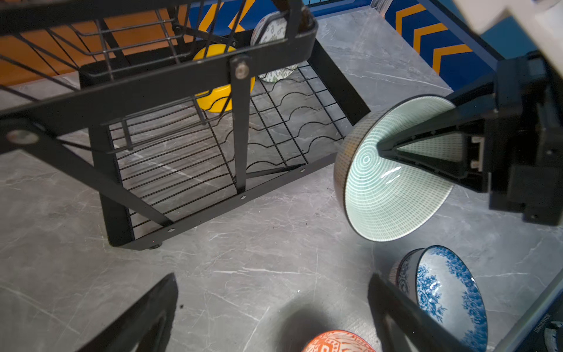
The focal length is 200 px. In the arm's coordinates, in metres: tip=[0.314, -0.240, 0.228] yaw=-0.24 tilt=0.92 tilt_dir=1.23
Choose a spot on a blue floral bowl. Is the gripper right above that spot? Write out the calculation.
Blue floral bowl: at (432, 276)
Spot straight below the gripper: (253, 277)
Gap right in the image: about 0.257 m
Gap up in the image: about 0.000 m
Image right, in the arm's axes = (cos(yaw), sin(yaw)) = (cos(-0.24), sin(-0.24)) = (0.971, -0.238)
Image up, in the arm's axes = (-sin(yaw), cos(yaw)) = (0.238, 0.971)
Move = gap right * image right + gap up * image up = 0.257 * (0.971, -0.238) + 0.000 * (0.238, 0.971) = (0.250, -0.061) m
New position = tip + move = (0.314, -0.240) + (0.250, -0.061) = (0.564, -0.301) m
Distance to move = sqrt(0.250^2 + (-0.061)^2) = 0.257 m
Lined up (within 0.02 m)? 0.257 >= 0.02, so no
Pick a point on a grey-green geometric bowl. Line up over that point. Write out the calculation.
Grey-green geometric bowl: at (390, 196)
Spot straight below the gripper: (253, 277)
Gap right in the image: about 0.124 m
Gap up in the image: about 0.069 m
Image right, in the arm's axes = (cos(yaw), sin(yaw)) = (cos(-0.24), sin(-0.24)) = (0.971, -0.238)
Image up, in the arm's axes = (-sin(yaw), cos(yaw)) = (0.238, 0.971)
Move = gap right * image right + gap up * image up = 0.124 * (0.971, -0.238) + 0.069 * (0.238, 0.971) = (0.137, 0.037) m
New position = tip + move = (0.314, -0.240) + (0.137, 0.037) = (0.451, -0.203) m
Distance to move = sqrt(0.137^2 + 0.037^2) = 0.142 m
Lined up already (within 0.02 m)? 0.142 >= 0.02, so no
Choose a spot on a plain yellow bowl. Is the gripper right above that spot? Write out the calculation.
Plain yellow bowl: at (210, 105)
Spot straight below the gripper: (253, 277)
Gap right in the image: about -0.092 m
Gap up in the image: about 0.265 m
Image right, in the arm's axes = (cos(yaw), sin(yaw)) = (cos(-0.24), sin(-0.24)) = (0.971, -0.238)
Image up, in the arm's axes = (-sin(yaw), cos(yaw)) = (0.238, 0.971)
Move = gap right * image right + gap up * image up = -0.092 * (0.971, -0.238) + 0.265 * (0.238, 0.971) = (-0.026, 0.279) m
New position = tip + move = (0.314, -0.240) + (-0.026, 0.279) = (0.288, 0.039) m
Distance to move = sqrt((-0.026)^2 + 0.279^2) = 0.280 m
Lined up (within 0.02 m)? 0.280 >= 0.02, so no
